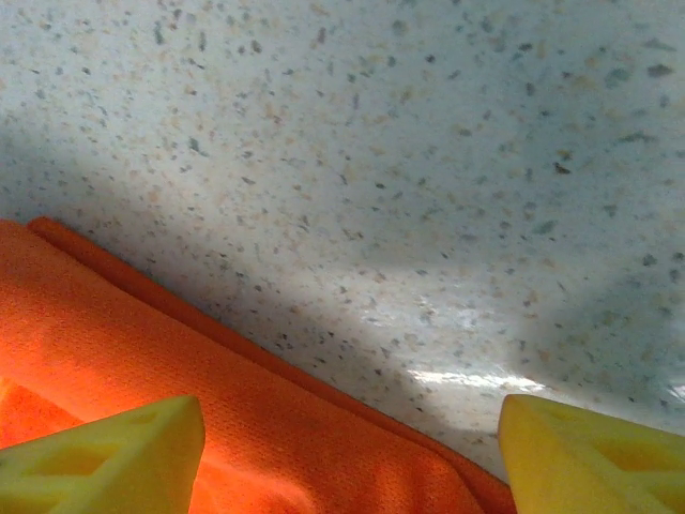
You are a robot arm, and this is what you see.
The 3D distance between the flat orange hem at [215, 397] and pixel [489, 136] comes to 0.09 m.
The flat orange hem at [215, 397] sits 0.11 m from the camera.
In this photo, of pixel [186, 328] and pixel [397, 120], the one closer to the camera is pixel [397, 120].
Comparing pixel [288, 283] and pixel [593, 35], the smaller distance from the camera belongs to pixel [593, 35].
